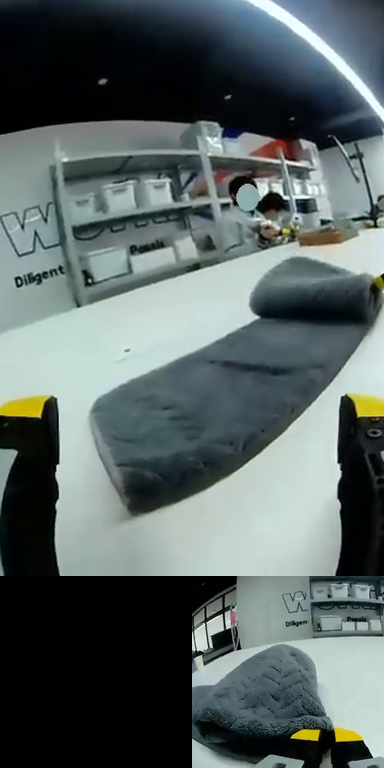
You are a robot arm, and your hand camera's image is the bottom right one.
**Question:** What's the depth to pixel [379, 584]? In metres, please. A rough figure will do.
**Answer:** 1.55 m

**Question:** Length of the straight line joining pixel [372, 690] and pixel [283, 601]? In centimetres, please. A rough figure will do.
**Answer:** 266 cm

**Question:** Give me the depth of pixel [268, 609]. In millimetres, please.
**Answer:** 2446 mm

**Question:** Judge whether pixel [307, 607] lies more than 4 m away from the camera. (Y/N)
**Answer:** N

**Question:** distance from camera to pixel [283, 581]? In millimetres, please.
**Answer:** 2158 mm

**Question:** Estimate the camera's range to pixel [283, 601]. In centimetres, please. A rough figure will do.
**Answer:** 232 cm

